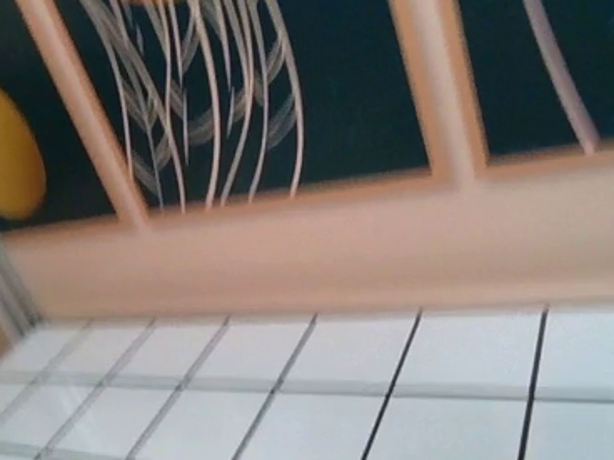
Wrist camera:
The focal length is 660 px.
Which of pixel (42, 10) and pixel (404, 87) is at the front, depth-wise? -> Pixel (404, 87), I think.
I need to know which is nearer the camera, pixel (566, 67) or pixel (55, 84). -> Pixel (566, 67) is closest.
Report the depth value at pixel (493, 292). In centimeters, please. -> Maybe 58 centimeters.
